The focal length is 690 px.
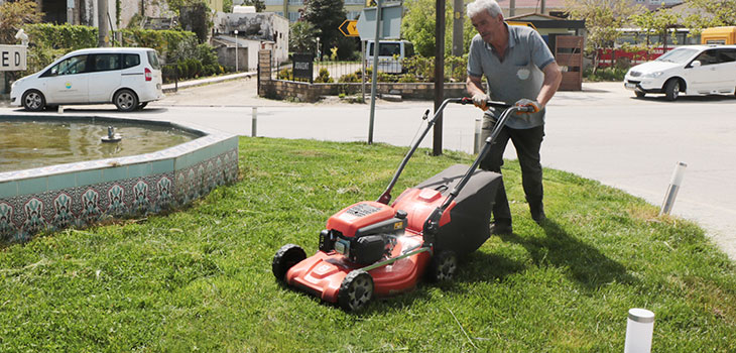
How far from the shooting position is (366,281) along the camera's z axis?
3891mm

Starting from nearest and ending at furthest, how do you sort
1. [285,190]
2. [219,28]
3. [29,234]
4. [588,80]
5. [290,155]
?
[29,234] < [285,190] < [290,155] < [588,80] < [219,28]

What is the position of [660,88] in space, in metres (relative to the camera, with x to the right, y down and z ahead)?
(9.83, -2.96, 23.19)

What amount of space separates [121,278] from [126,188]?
126 centimetres

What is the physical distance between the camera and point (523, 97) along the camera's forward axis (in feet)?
17.1

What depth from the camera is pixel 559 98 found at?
79.6ft

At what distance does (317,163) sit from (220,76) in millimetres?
30021

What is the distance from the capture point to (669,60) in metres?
24.0

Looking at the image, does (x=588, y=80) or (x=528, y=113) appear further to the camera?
(x=588, y=80)

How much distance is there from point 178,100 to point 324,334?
2070 cm

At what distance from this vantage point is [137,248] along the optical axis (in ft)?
15.3

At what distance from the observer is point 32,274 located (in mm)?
4094

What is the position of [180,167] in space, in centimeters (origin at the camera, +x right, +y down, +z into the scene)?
(-154, -7, 570)

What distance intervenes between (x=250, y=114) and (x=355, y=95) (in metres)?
5.98

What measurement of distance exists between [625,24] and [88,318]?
4197 centimetres

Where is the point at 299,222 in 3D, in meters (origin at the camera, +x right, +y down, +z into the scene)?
(-0.56, 0.38, 5.67)

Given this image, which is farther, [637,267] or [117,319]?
[637,267]

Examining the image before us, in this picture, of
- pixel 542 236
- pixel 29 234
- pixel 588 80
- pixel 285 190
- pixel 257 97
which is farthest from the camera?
pixel 588 80

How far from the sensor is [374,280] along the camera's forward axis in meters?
4.02

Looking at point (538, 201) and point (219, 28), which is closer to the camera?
point (538, 201)

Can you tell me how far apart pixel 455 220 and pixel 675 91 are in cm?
2128

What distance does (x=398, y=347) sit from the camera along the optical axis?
3467mm

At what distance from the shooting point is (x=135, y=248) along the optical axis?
466 centimetres
